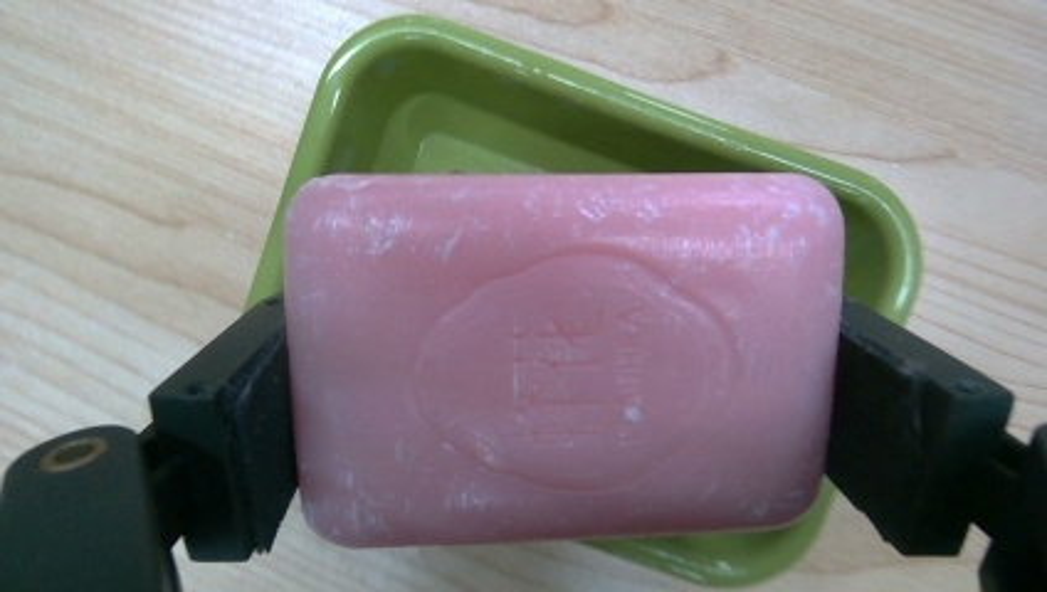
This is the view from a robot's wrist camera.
How long do you think the pink soap bar is? Answer: 7.0 cm
How wide must the gripper open to fit around the pink soap bar? Answer: 4.6 cm
